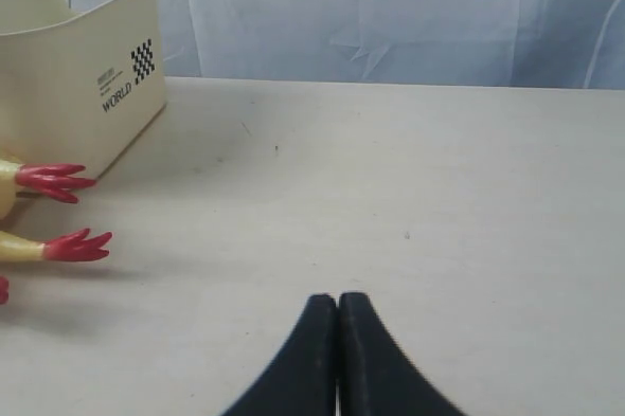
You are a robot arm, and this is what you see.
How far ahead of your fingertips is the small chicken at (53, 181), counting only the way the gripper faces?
Still 22.5 centimetres.

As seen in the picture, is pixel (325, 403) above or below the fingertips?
Pixel (325, 403) appears below the fingertips in the picture.

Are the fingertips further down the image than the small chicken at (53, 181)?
Yes.

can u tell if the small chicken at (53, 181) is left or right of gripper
Easy: left.

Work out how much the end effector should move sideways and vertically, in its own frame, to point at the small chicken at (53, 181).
You'd move 18.4 centimetres to the left and 4.0 centimetres down.

